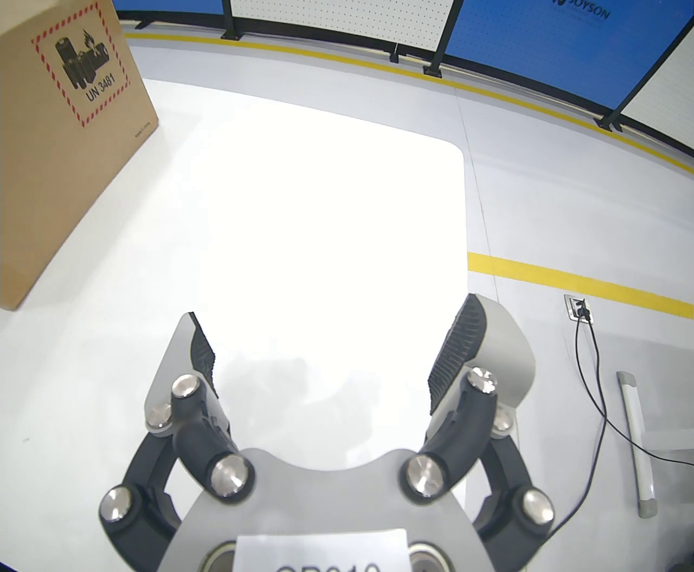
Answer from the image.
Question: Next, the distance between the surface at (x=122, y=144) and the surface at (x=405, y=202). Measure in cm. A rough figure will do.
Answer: About 36 cm.

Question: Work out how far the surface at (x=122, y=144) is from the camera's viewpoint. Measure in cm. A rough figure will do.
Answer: About 31 cm.

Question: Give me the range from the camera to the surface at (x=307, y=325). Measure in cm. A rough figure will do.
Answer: About 26 cm.

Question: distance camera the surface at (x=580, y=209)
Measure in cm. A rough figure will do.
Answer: About 132 cm.

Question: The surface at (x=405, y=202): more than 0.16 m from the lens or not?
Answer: Yep.

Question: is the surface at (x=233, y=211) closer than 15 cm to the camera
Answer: Nope.

